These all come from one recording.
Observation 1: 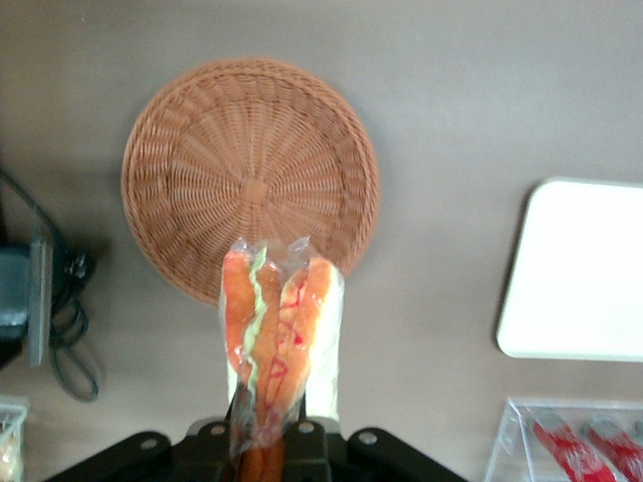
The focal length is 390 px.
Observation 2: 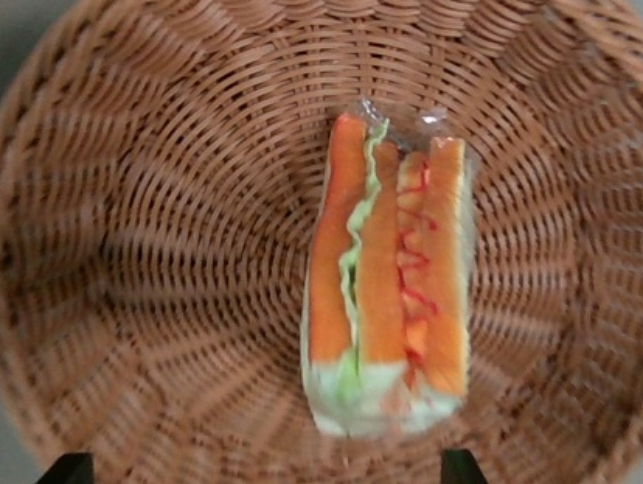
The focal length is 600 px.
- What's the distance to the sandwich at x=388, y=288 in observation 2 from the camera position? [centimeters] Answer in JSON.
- {"estimate_cm": 18.6}
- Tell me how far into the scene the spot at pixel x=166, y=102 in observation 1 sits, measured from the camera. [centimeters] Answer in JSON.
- {"estimate_cm": 40.4}
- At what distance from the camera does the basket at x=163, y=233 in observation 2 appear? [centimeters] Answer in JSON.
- {"estimate_cm": 26.2}
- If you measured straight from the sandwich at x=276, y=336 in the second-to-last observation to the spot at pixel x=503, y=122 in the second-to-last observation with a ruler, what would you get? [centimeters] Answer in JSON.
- {"estimate_cm": 46.9}
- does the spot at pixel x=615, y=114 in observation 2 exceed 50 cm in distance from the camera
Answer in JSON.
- {"estimate": false}
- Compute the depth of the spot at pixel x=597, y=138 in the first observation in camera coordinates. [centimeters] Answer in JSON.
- {"estimate_cm": 50.6}
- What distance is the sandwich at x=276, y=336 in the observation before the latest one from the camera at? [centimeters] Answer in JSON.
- {"estimate_cm": 13.8}
